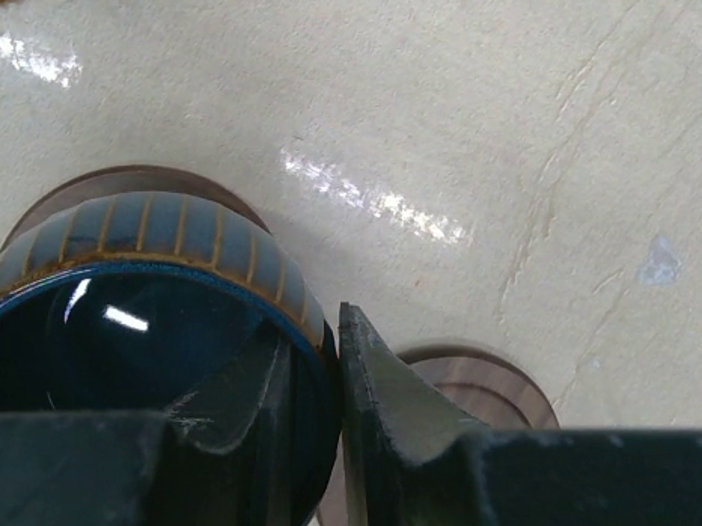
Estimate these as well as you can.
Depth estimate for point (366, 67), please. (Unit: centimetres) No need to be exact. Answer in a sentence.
Point (366, 67) appears at a camera distance of 18 cm.
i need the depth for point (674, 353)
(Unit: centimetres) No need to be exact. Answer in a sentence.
The camera is separated from point (674, 353) by 22 cm.
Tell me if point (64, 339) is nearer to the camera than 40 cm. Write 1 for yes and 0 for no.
1
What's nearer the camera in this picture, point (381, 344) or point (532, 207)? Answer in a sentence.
Of point (381, 344) and point (532, 207), the lower depth value goes to point (381, 344).
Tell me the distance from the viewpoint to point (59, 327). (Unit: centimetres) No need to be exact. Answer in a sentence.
In this image, the depth of point (59, 327) is roughly 15 cm.
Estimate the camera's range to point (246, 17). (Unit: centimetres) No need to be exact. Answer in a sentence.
The distance from the camera to point (246, 17) is 17 cm.
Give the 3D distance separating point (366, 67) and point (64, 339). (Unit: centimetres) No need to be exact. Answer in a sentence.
The Euclidean distance from point (366, 67) to point (64, 339) measures 12 cm.
